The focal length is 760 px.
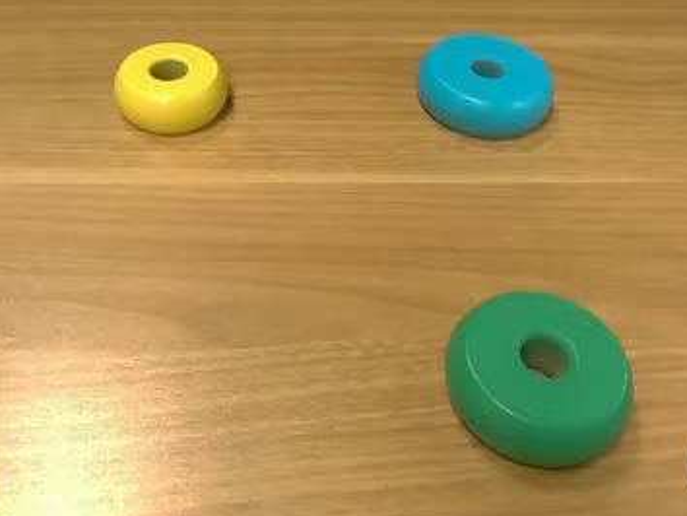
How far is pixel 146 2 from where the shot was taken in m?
0.392

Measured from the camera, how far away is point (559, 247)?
0.296 m

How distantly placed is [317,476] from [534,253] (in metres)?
0.123

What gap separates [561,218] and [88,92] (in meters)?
0.215

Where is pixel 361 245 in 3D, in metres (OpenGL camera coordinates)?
(0.007, 0.005, -0.289)

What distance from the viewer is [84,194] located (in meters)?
0.295

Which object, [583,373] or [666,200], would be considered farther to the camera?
[666,200]

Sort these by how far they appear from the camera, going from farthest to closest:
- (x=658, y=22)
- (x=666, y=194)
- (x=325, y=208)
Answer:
(x=658, y=22) > (x=666, y=194) > (x=325, y=208)

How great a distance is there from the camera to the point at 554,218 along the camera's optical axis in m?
0.307

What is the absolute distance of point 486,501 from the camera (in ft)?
0.741

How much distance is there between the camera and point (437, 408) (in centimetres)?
24.5

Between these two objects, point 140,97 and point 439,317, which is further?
point 140,97

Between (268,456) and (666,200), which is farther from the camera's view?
(666,200)

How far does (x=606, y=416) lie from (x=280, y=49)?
236 mm

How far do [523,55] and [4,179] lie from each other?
23.5 cm

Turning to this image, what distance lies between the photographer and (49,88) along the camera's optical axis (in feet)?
1.106

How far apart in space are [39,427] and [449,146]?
0.198m

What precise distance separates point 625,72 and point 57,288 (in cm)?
29.0

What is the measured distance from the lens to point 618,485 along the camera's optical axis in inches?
9.15

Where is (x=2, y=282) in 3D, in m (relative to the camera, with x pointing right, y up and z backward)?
(-0.118, -0.008, -0.263)

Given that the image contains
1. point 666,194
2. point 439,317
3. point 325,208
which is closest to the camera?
point 439,317

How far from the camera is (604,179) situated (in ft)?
1.067

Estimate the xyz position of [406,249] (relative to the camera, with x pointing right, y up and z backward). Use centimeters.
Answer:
(2.4, 0.4, -28.9)
